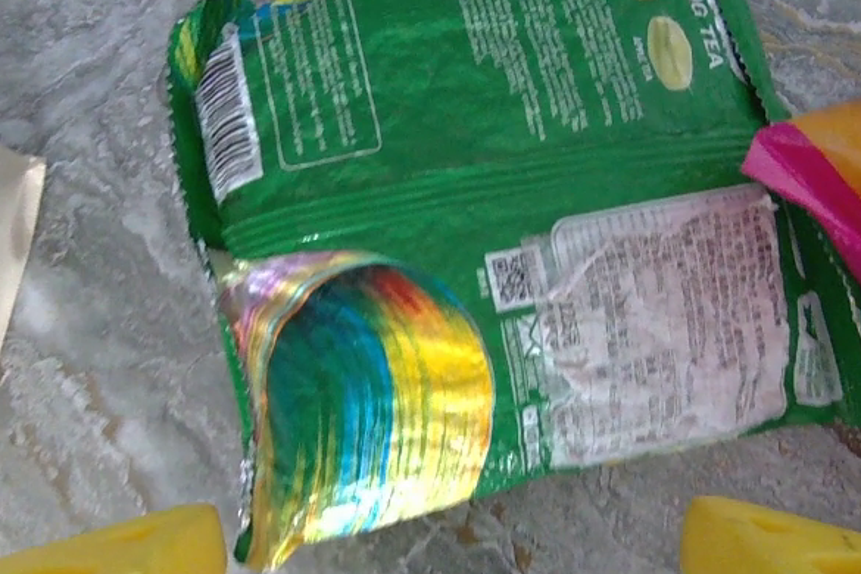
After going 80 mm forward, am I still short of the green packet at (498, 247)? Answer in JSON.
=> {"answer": false}
